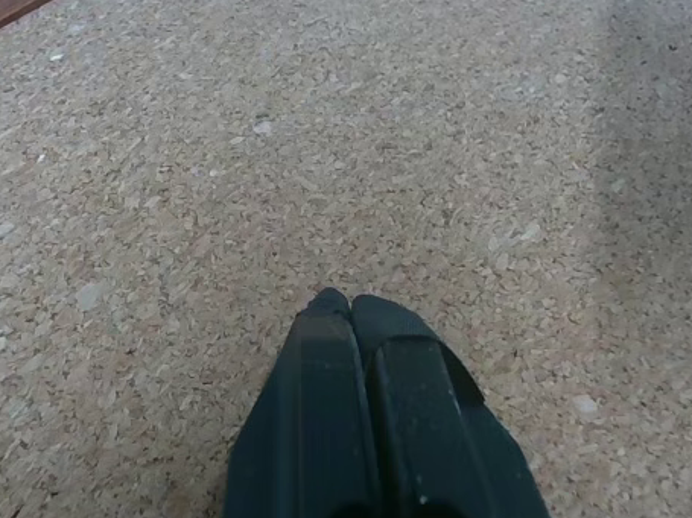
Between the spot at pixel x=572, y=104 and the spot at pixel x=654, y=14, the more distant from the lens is the spot at pixel x=654, y=14.
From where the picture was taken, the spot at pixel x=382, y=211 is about 12.3 centimeters away.
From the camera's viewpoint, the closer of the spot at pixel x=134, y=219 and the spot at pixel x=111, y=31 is the spot at pixel x=134, y=219.
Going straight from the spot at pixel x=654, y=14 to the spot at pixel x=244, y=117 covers 12.1 centimeters.
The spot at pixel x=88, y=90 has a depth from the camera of 13.8 centimeters.
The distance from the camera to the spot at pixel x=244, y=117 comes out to 13.6 centimeters.
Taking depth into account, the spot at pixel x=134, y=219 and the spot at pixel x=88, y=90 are 4.3 centimeters apart.
